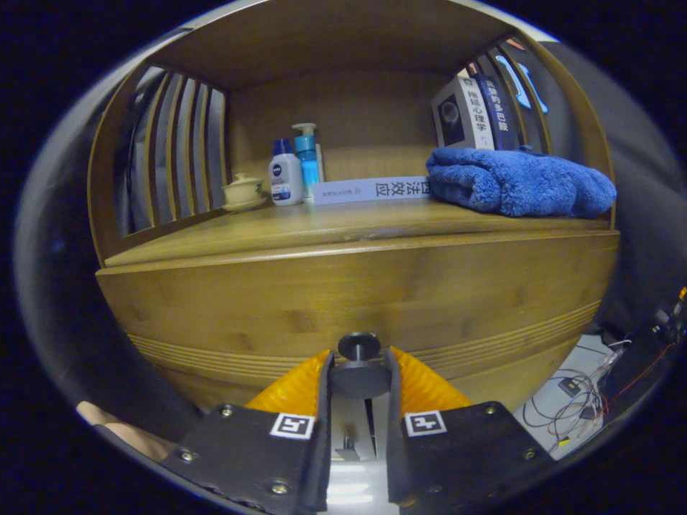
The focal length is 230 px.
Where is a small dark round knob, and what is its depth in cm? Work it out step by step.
Pixel: (358, 347)
Endpoints: (338, 346), (380, 346)
Apparent size = 380 - 338 = 42 px
Actual size ≈ 2.6 cm
Depth = focal length × actual size / apparent size = 230 × 2.6 / 42 = 14.2 cm
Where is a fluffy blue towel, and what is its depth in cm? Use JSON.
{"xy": [517, 183], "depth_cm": 12.4}
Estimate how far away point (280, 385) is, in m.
0.092
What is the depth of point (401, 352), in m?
0.131
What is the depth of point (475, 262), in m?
0.131
